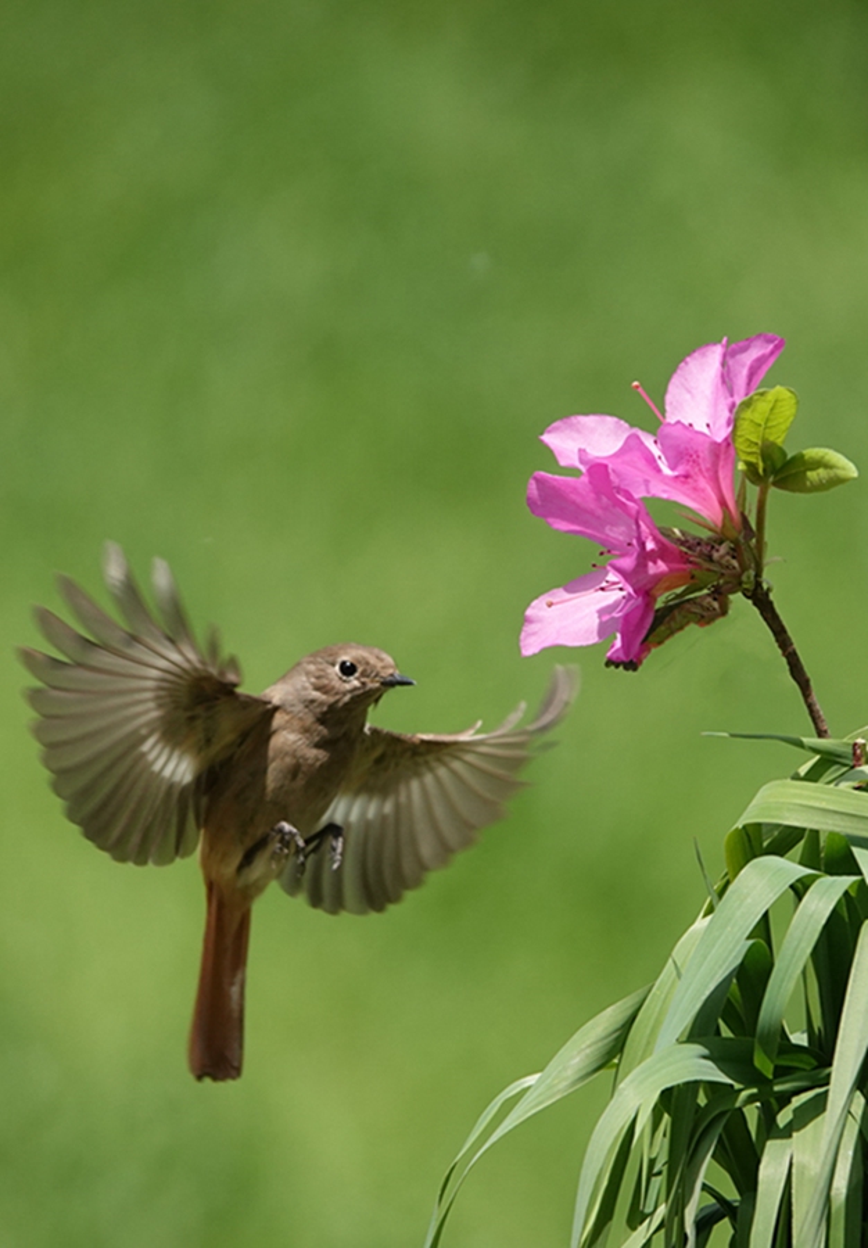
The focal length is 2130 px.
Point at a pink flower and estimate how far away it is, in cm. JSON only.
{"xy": [681, 434], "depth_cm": 49.7}
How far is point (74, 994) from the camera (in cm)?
100.5
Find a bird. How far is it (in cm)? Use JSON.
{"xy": [253, 771], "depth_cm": 72.9}
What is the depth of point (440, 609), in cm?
104.4
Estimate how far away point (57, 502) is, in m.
1.049
